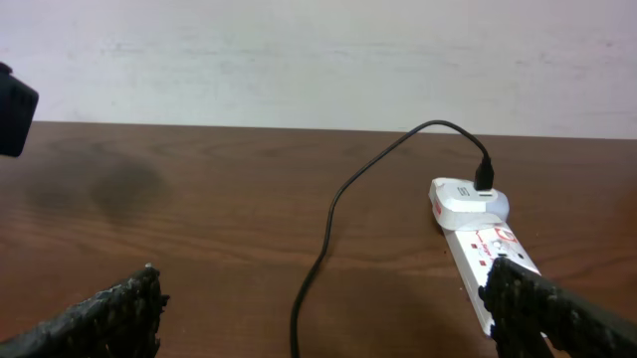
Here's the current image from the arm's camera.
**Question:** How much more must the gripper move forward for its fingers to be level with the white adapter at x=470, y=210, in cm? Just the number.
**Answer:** 20.3

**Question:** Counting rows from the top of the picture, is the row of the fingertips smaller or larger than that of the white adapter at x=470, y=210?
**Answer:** larger

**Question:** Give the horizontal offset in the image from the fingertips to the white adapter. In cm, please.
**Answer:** 15.0 right

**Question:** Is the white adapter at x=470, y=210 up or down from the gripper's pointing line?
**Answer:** down

